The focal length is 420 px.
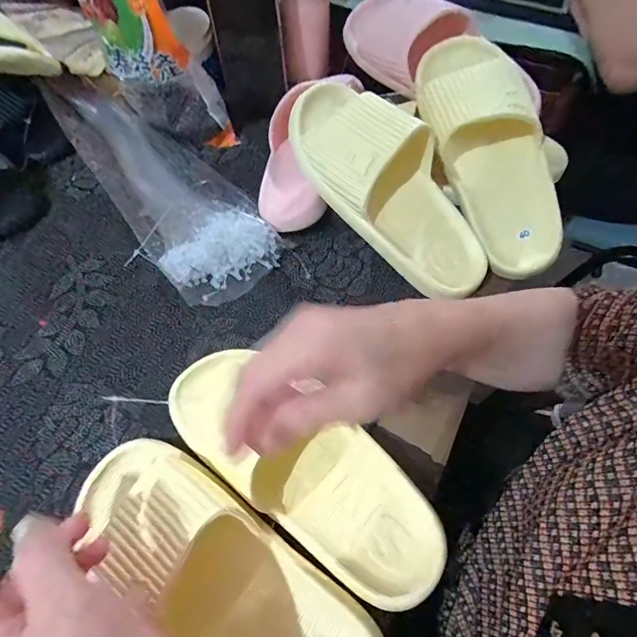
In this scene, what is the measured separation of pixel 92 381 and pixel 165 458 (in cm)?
11.6

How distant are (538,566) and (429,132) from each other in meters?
0.38

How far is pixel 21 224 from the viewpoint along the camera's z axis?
19.88 inches

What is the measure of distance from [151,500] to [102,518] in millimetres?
64

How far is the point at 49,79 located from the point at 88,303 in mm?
329

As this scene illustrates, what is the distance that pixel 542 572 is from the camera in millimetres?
260

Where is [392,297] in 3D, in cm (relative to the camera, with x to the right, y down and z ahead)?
(7.8, -2.2, 43.2)

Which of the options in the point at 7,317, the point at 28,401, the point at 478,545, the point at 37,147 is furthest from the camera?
the point at 37,147

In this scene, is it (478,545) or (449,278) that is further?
(449,278)

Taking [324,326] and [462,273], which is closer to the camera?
[324,326]

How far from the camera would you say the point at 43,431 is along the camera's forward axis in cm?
37.7

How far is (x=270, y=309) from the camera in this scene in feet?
1.42

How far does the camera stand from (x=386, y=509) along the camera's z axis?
305 mm

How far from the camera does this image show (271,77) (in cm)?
55.2

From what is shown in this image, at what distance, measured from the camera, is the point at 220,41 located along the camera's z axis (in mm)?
531

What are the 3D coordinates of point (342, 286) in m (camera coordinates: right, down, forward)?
(0.026, -0.034, 0.445)

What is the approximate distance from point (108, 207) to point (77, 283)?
0.10 meters

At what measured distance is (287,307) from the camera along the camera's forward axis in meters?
0.43

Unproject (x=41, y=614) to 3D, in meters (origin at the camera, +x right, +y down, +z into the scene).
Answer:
(-0.123, 0.132, 0.194)

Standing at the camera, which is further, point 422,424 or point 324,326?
point 422,424

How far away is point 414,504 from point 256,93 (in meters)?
0.53

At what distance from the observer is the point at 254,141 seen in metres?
0.58

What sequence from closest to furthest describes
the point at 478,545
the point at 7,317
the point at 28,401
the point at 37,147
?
the point at 478,545 → the point at 28,401 → the point at 7,317 → the point at 37,147
